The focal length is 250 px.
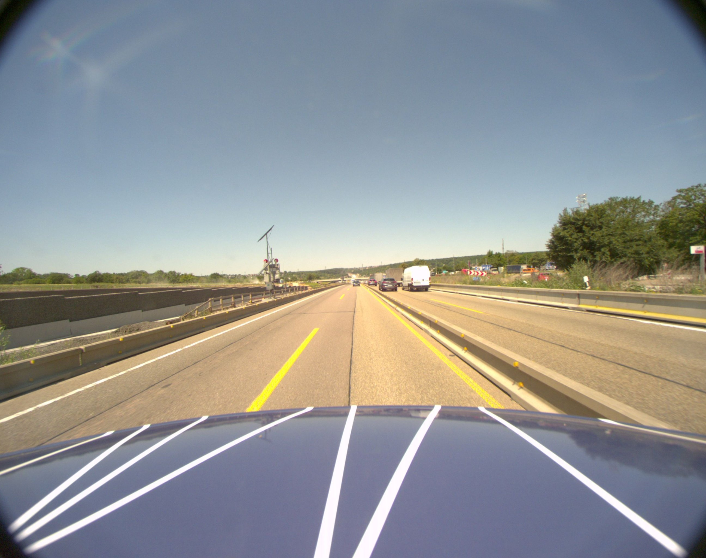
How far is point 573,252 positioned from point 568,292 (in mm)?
24026

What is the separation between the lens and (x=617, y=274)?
995 cm

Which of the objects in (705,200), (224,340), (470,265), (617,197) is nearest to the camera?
(224,340)

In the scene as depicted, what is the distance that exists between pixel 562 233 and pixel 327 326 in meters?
32.7

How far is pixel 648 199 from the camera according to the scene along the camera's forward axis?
5506 cm

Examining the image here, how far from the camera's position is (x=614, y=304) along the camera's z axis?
28.2 feet

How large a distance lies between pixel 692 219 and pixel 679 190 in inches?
212

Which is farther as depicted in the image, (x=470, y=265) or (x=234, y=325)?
(x=470, y=265)

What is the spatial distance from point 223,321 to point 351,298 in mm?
12120

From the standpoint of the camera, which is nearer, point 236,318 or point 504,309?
point 236,318

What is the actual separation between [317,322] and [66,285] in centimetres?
10127

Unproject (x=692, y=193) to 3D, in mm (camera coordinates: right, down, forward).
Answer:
(52750, -13695, 38661)

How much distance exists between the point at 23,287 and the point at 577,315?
115462 mm

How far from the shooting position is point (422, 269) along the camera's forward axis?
2559 cm

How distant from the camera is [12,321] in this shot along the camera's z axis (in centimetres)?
2598

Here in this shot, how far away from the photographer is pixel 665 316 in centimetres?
717

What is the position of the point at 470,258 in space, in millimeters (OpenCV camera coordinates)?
(13075, -2574, 27876)

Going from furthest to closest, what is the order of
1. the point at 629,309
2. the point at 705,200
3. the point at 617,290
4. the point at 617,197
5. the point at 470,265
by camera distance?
the point at 617,197
the point at 705,200
the point at 470,265
the point at 617,290
the point at 629,309

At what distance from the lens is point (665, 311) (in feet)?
23.6

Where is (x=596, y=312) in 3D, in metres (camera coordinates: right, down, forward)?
(8.94, 1.15, 9.16)

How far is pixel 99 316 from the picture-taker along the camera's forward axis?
34.5 m

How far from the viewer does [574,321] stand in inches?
336

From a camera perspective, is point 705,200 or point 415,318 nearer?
point 415,318
